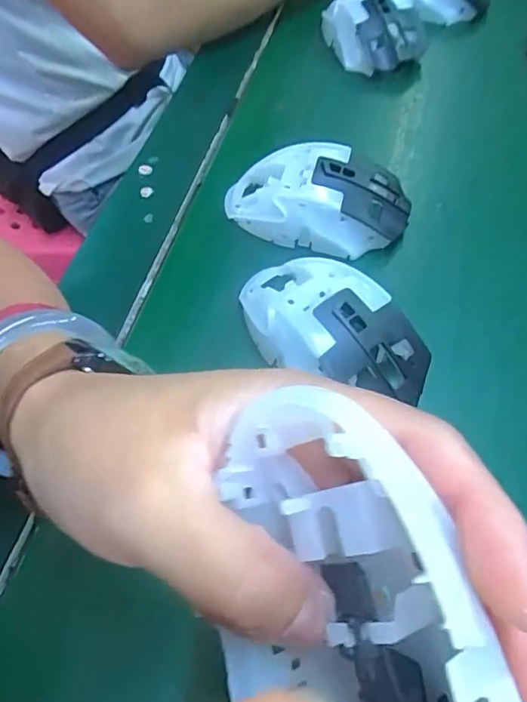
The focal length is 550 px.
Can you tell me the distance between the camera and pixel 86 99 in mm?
576

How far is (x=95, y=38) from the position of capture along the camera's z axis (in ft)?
1.397

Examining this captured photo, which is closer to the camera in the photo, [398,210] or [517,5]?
[398,210]

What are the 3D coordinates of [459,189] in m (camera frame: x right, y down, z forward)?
(0.140, -0.116, 0.391)

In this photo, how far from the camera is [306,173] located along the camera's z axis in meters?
0.332

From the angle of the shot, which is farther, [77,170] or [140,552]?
[77,170]

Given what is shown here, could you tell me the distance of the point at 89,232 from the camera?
2.287ft

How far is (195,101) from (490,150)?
0.278 metres

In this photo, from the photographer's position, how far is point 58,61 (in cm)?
53.6

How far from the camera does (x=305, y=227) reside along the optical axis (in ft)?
1.085

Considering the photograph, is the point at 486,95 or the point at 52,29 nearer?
the point at 486,95

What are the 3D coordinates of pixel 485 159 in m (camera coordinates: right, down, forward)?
(0.163, -0.140, 0.400)

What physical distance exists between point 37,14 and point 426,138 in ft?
1.233

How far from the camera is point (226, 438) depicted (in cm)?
13.3

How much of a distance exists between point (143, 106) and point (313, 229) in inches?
15.17

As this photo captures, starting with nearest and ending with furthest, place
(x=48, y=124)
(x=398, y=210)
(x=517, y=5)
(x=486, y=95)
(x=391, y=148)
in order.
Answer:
(x=398, y=210) → (x=391, y=148) → (x=486, y=95) → (x=517, y=5) → (x=48, y=124)

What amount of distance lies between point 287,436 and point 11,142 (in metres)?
0.591

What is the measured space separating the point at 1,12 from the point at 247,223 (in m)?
0.337

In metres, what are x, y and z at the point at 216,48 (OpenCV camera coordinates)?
(-0.040, -0.255, 0.460)

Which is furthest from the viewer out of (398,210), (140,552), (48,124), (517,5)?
(48,124)

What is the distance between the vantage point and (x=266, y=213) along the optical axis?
338mm

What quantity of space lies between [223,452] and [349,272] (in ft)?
0.587

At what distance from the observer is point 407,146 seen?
0.387 metres
